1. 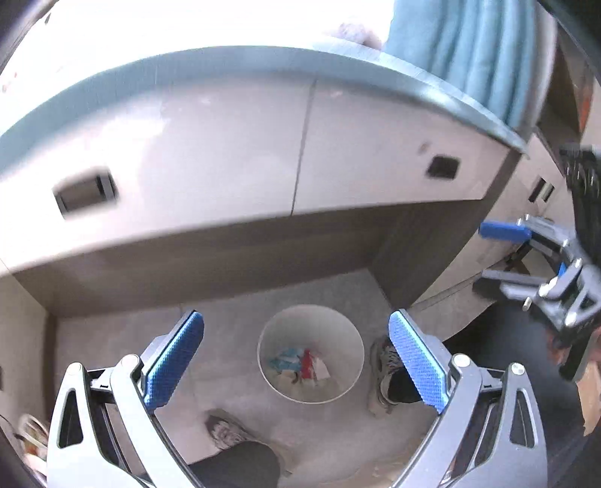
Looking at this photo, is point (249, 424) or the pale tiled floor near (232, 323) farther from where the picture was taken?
The pale tiled floor near (232, 323)
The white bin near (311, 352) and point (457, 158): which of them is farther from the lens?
The white bin near (311, 352)
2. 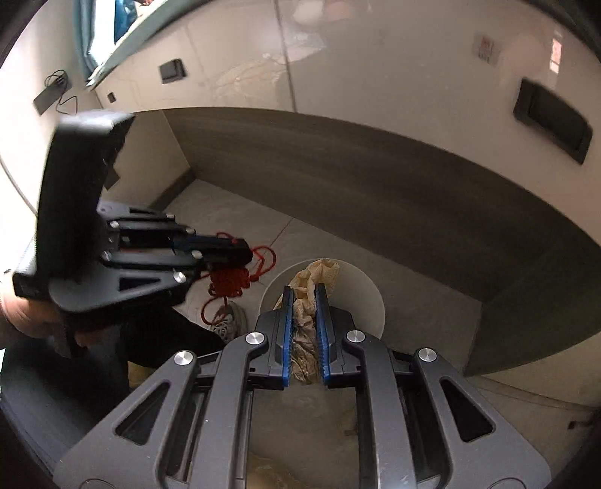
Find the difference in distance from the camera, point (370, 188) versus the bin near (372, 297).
0.111m
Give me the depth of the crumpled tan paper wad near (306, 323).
0.112m
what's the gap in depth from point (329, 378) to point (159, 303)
0.046m
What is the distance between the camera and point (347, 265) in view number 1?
0.921m
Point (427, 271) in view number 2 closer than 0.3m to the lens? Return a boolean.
False
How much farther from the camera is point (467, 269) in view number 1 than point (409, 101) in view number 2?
0.635m
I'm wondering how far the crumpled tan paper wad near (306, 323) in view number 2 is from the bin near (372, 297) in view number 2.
0.368m
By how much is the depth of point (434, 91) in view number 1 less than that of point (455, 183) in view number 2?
0.228m
